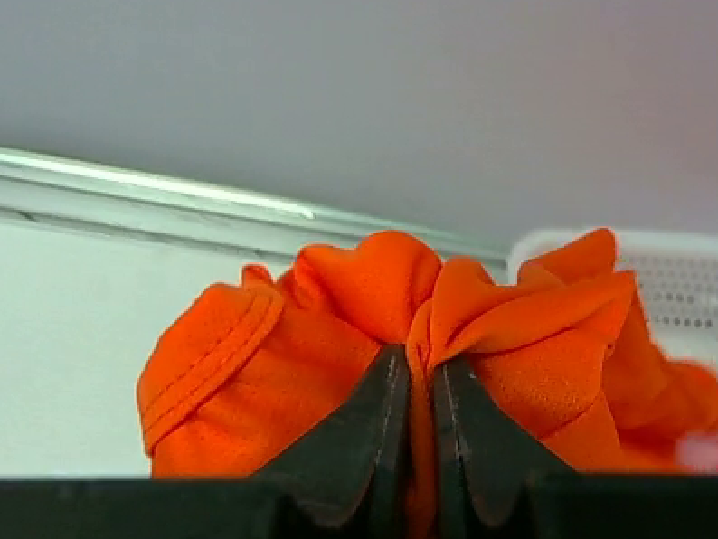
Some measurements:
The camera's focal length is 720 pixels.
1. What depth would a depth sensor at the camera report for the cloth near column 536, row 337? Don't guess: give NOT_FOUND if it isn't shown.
About 13.1 centimetres from the camera.
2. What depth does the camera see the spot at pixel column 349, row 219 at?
Roughly 60.3 centimetres.
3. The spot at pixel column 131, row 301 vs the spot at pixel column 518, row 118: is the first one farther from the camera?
Yes
